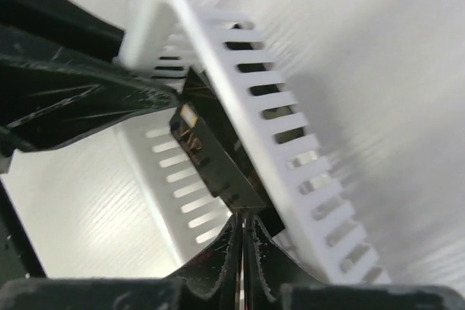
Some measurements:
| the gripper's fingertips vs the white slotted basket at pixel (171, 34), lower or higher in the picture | Lower. |
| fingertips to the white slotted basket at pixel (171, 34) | 9.0 cm. |
